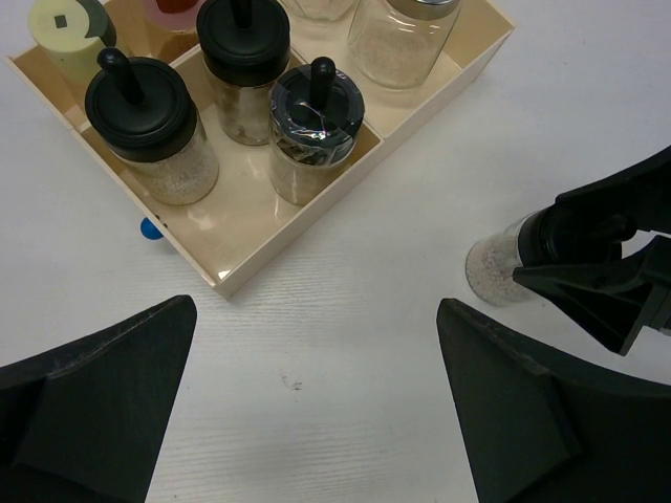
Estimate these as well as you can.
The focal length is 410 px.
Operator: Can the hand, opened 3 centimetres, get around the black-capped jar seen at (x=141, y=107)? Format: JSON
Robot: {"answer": false}
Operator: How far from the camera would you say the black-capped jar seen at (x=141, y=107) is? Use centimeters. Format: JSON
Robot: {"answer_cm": 24.2}
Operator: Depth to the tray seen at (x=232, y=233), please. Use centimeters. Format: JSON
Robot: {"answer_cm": 34.6}
